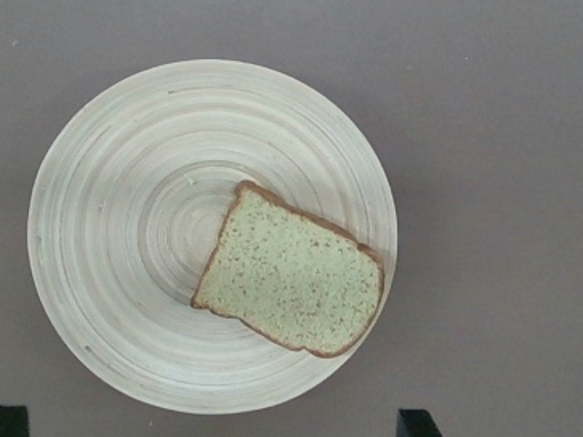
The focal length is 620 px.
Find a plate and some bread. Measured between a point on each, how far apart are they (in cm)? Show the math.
Plate: pixel (138, 180), depth ≈ 51.3 cm
Bread: pixel (287, 274), depth ≈ 50.7 cm
Gap in the image plane ≈ 14.5 cm
Depth gap = 51.3 - 50.7 = 0.6 cm
Total distance = sqrt(gap in the image plane^2 + depth gap^2) = sqrt(14.5^2 + 0.6^2) = 14.5 cm
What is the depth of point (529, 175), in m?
0.531
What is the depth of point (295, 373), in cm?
53.0
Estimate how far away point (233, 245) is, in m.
0.512
